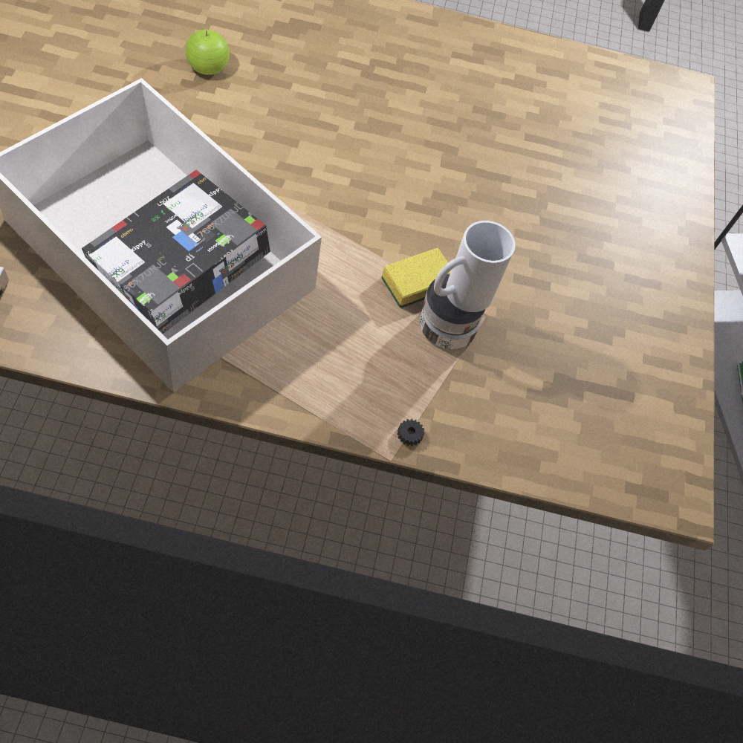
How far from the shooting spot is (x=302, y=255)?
115.7 cm

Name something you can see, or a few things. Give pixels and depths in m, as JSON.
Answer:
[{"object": "sponge", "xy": [413, 276], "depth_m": 1.262}, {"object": "box", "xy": [179, 250], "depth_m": 1.159}]

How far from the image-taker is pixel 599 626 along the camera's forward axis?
1.739 m

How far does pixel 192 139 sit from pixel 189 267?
0.743ft

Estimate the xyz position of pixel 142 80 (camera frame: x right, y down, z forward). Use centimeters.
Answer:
(-33.4, -42.4, 126.2)

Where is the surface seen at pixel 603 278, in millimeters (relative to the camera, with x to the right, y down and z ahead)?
(360, -145, 1345)

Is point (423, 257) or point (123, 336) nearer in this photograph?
point (123, 336)

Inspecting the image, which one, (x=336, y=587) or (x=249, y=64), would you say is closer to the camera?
(x=336, y=587)

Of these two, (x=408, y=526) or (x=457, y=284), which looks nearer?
(x=457, y=284)

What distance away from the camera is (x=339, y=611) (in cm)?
64.5

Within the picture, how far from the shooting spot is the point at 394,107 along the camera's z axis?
147.3 centimetres

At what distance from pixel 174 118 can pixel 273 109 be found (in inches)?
9.04

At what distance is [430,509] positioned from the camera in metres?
1.818

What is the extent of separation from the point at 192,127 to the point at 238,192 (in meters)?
0.110

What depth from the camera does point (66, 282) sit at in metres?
1.213

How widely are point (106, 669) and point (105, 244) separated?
0.549 metres

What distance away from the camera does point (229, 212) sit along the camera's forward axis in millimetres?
1192

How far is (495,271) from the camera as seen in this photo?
1.115 metres
